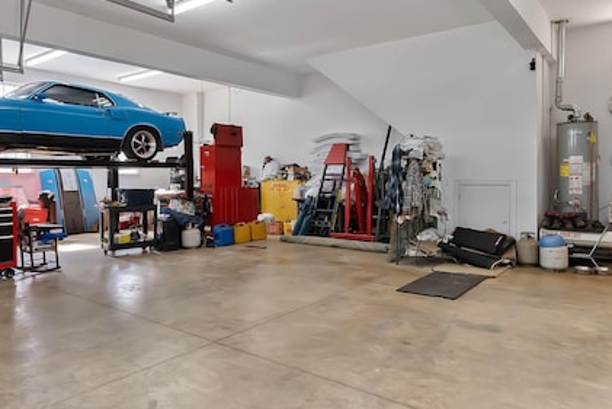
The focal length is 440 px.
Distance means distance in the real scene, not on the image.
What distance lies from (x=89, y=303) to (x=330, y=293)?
2.30 meters

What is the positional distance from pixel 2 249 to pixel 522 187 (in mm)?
6932

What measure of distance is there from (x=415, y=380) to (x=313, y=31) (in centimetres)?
574

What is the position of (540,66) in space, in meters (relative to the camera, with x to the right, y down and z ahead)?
(3.47, -2.07, 6.49)

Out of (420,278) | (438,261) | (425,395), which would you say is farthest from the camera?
(438,261)

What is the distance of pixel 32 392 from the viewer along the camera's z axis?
7.94ft

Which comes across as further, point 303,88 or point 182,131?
point 303,88

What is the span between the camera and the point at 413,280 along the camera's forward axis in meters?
5.06

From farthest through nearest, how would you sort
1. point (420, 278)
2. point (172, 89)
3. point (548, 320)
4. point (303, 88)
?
point (172, 89) > point (303, 88) > point (420, 278) > point (548, 320)

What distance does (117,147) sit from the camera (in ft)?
20.2

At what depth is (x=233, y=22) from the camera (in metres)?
6.44

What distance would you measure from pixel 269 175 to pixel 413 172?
5198 millimetres

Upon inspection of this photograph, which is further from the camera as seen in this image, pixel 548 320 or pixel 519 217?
pixel 519 217

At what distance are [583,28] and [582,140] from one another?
6.37 ft

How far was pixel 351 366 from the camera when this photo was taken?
2784 millimetres

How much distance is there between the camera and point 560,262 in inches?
218

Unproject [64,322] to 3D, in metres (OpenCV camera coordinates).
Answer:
(-1.96, 0.94, 3.59)

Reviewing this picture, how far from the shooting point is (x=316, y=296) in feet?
14.4

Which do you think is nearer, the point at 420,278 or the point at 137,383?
the point at 137,383

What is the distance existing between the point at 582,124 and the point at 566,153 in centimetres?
44

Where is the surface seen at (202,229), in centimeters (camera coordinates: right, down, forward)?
(-180, 41, 764)

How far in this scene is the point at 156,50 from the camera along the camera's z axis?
7.07m

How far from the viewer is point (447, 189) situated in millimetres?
7389
